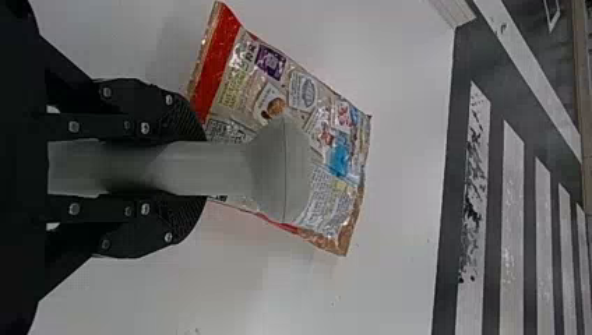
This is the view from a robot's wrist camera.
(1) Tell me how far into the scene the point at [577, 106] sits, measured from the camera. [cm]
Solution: about 525.4 cm
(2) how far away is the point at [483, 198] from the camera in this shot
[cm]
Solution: about 244.0 cm
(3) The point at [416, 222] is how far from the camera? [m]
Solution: about 0.473 m
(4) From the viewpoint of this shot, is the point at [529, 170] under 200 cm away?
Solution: no
